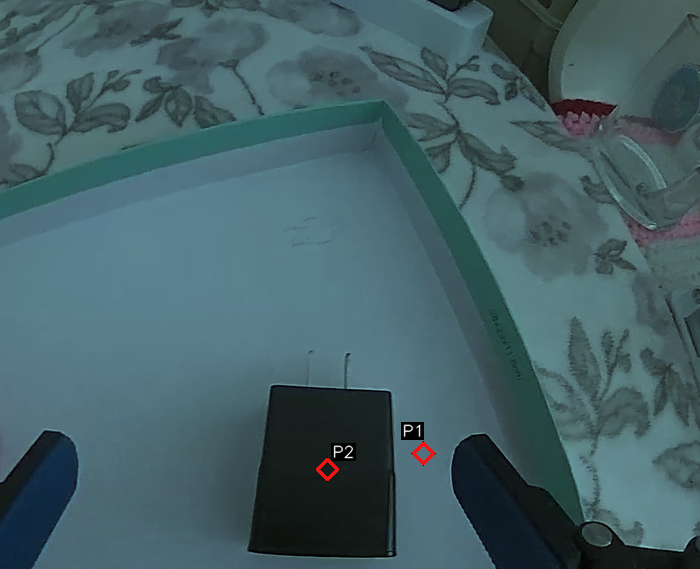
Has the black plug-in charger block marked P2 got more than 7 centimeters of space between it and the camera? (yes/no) yes
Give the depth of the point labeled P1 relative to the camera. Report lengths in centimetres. Looks like 15.8 centimeters.
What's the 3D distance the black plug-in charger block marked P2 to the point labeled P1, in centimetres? Straight line: 4.9 centimeters.
